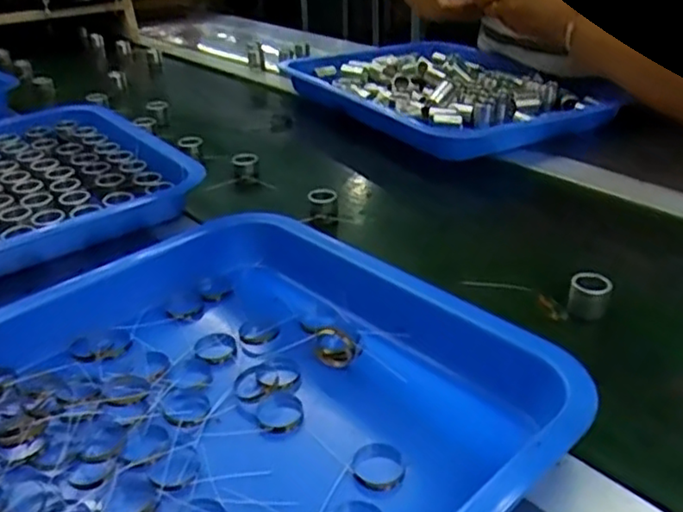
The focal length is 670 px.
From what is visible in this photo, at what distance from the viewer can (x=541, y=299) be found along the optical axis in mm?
471

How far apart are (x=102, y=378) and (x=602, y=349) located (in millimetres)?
300

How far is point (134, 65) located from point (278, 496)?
2.992ft

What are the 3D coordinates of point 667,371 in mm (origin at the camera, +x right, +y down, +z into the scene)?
(194, 68, 400)

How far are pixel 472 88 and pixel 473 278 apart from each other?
376mm

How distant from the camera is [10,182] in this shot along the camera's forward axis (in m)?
0.586

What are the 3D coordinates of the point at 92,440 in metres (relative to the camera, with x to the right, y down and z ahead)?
(-0.125, 0.093, 0.338)

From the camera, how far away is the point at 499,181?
66.1 cm

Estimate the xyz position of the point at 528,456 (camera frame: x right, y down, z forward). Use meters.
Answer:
(0.081, 0.087, 0.294)

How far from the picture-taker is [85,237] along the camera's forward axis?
0.516 meters

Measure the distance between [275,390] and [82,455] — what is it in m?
0.103

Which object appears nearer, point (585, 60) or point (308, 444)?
point (308, 444)

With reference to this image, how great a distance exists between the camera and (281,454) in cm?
34.1

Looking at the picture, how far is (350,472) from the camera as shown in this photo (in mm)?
326

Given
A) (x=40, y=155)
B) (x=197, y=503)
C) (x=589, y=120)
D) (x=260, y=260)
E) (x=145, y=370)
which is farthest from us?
(x=589, y=120)

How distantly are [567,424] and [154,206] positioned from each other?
364mm

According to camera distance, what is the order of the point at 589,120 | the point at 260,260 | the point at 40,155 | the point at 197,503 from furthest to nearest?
the point at 589,120 > the point at 40,155 > the point at 260,260 > the point at 197,503

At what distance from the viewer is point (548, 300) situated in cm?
46.9

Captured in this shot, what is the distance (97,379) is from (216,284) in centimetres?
11.2

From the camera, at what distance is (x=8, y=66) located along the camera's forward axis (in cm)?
102.5

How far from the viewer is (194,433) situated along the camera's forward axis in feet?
1.143

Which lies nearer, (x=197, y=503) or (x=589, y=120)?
(x=197, y=503)

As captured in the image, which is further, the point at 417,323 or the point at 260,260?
the point at 260,260
